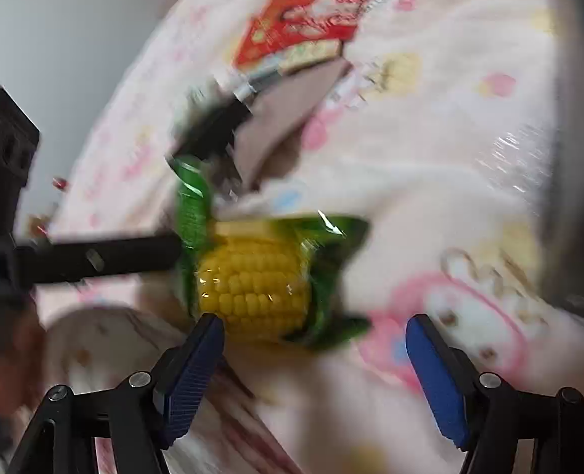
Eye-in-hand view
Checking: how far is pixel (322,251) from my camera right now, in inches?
5.4 inches.
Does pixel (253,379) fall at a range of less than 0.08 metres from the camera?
No.
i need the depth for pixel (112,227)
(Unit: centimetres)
35.8 centimetres.
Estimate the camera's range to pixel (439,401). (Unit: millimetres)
75 millimetres.
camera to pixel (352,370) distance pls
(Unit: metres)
0.120 metres.
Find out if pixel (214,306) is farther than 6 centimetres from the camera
Yes.
